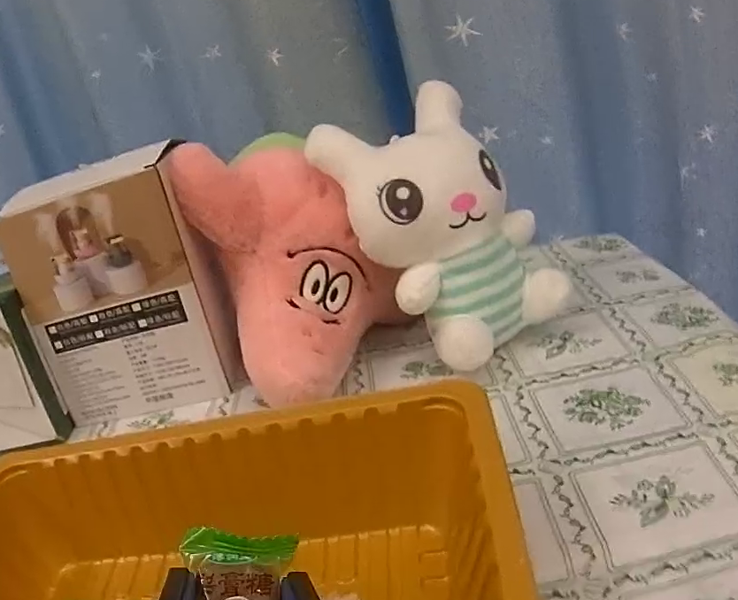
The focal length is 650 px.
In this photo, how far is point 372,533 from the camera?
1.035ft

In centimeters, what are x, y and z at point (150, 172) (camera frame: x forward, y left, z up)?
(42.9, 14.4, 9.1)

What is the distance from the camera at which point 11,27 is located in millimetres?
715

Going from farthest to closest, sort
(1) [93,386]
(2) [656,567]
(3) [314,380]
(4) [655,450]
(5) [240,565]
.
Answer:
(1) [93,386]
(3) [314,380]
(4) [655,450]
(2) [656,567]
(5) [240,565]

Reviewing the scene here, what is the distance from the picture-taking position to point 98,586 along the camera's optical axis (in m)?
0.309

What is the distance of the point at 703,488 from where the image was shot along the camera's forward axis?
304mm

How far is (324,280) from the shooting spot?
1.536 ft

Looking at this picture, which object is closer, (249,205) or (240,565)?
(240,565)

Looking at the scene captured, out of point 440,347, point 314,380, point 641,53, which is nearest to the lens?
point 314,380

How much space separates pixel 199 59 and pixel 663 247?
54.5 cm

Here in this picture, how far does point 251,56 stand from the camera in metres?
0.624

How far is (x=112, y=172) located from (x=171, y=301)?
10.3 centimetres

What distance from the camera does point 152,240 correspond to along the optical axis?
44.2 centimetres

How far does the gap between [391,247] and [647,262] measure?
0.274 metres

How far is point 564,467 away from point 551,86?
0.393m

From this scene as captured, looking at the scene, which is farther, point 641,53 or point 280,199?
point 641,53

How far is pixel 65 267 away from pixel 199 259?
0.098 meters

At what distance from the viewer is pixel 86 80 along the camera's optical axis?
690mm

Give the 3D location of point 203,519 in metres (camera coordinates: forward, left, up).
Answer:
(0.318, 0.083, -0.112)

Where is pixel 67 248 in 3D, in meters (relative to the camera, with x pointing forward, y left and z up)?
(0.436, 0.210, 0.043)

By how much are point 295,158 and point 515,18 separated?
267mm

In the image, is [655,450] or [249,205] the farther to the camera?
[249,205]

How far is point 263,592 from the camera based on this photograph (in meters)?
0.128
